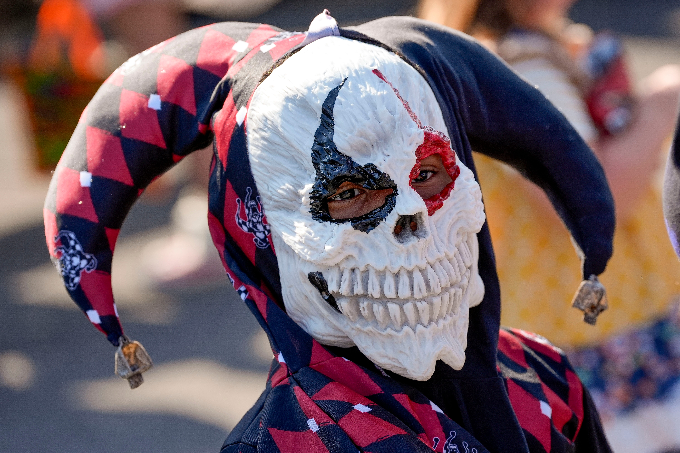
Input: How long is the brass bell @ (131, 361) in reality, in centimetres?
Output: About 4.1cm.
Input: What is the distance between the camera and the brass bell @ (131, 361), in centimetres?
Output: The depth is 86.7cm.
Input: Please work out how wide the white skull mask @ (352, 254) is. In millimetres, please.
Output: It measures about 144mm.
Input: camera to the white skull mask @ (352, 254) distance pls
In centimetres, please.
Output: Roughly 77.2cm.
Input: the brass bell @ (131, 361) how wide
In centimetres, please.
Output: 2.8cm wide.
